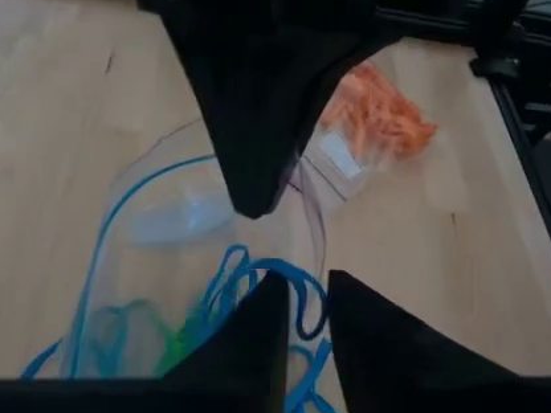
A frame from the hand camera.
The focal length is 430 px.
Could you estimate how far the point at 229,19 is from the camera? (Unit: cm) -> Approximately 11.3 cm.
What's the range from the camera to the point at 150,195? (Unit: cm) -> I'd say 34.1 cm.
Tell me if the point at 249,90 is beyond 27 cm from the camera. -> No
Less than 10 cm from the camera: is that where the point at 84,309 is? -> No
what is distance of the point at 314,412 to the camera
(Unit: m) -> I'd estimate 0.276 m.
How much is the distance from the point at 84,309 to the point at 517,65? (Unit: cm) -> Estimated: 55.6 cm.
